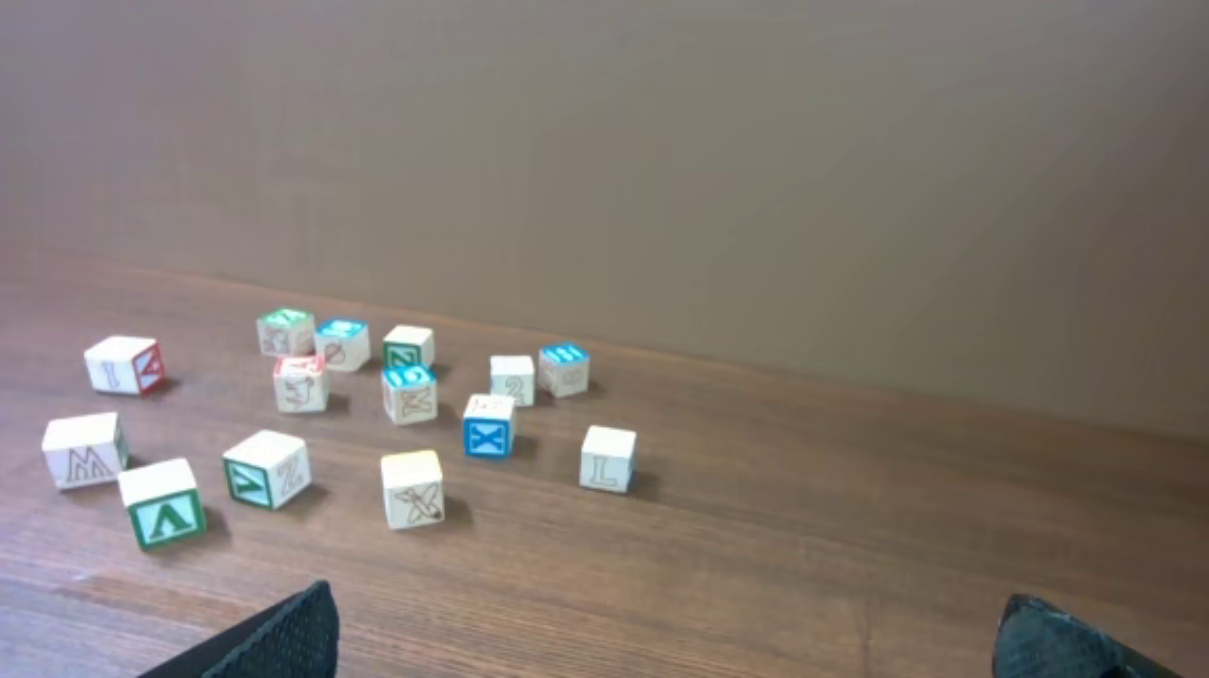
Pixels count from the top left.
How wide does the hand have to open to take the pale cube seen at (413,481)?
0.029 m
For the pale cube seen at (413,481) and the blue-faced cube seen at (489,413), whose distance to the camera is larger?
the blue-faced cube
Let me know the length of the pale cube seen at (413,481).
0.041 m
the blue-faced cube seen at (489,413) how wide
0.034 m
